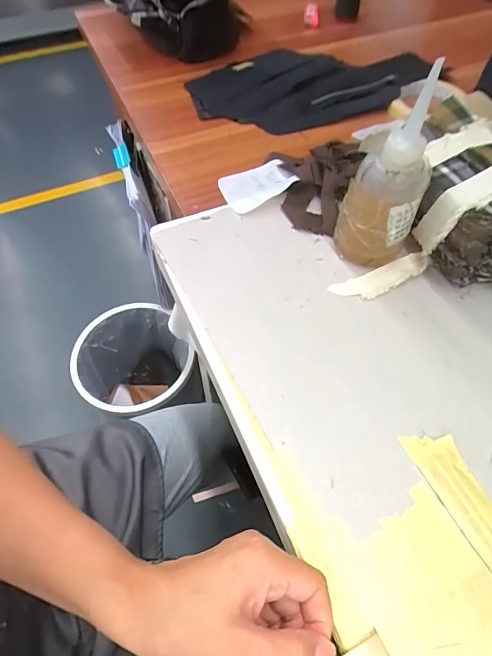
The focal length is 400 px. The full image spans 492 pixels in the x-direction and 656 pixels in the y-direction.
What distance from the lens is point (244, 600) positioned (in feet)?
0.71

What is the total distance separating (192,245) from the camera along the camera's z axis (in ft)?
1.33

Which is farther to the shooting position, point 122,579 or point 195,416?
point 195,416

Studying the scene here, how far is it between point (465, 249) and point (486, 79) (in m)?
0.38

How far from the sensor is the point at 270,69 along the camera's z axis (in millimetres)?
576

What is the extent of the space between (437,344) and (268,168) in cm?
27.7

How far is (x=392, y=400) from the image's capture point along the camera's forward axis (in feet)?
1.04

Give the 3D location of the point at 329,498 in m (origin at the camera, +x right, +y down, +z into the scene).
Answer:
(0.058, 0.118, 0.278)

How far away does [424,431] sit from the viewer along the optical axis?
30.3 centimetres

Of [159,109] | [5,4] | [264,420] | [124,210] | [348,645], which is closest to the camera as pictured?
[348,645]

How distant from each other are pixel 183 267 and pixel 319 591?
0.28 meters

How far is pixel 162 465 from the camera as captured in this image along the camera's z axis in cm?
51.8

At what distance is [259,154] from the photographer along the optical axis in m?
0.49

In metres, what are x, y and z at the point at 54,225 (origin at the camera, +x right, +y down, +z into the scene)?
(-0.678, -0.364, 1.420)

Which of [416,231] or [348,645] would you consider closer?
[348,645]

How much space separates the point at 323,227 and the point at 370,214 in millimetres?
74

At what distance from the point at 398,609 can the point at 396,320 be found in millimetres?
217

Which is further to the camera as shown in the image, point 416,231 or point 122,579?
point 416,231

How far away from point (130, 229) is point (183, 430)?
0.98m

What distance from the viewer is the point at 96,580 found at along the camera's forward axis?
0.23m

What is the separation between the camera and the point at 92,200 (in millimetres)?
1437

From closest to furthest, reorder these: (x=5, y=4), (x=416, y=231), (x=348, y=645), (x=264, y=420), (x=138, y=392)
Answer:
(x=348, y=645)
(x=264, y=420)
(x=416, y=231)
(x=138, y=392)
(x=5, y=4)

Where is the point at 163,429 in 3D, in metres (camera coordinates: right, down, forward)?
(-0.112, 0.139, 0.546)
